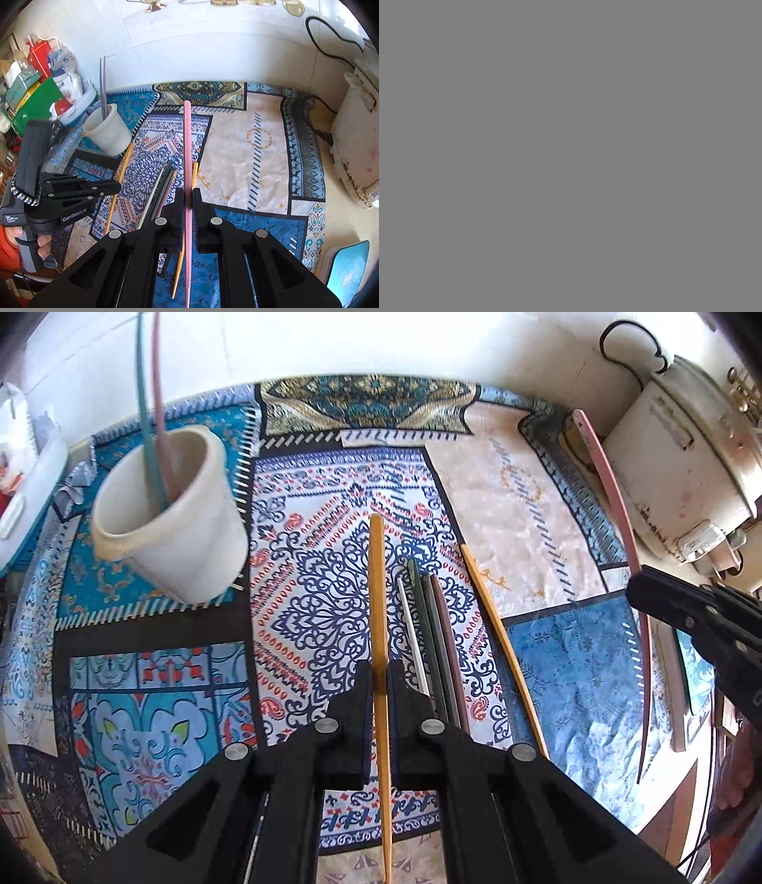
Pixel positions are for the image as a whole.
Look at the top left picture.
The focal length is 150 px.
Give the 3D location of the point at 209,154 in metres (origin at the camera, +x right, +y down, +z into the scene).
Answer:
(0.046, -0.005, 0.271)

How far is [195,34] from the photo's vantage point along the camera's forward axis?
235 millimetres

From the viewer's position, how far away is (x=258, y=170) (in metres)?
0.232

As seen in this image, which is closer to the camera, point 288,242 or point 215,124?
point 288,242

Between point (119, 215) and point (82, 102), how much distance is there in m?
0.397

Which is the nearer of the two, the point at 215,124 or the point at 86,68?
the point at 215,124

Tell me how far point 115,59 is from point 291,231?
1.938 feet

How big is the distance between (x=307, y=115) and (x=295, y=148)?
95 mm

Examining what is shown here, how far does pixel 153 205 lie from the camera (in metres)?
0.235

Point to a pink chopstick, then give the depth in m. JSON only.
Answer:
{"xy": [187, 147], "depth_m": 0.128}

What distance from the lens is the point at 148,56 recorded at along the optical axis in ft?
1.029

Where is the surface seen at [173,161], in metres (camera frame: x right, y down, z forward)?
(-0.024, 0.009, 0.280)

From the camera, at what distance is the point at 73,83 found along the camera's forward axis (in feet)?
1.065

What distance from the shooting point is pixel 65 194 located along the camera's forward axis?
0.119 metres

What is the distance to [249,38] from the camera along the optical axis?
0.204m

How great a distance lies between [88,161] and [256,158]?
0.409m

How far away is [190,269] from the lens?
0.352 ft

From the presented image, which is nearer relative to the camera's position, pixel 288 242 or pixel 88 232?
pixel 288 242
